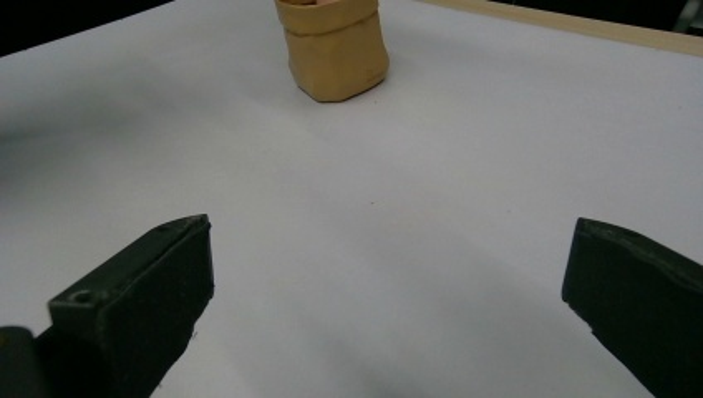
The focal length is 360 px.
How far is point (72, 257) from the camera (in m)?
0.219
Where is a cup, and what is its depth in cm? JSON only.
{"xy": [334, 50], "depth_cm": 26.9}
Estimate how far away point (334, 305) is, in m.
0.176
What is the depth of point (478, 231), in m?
0.195
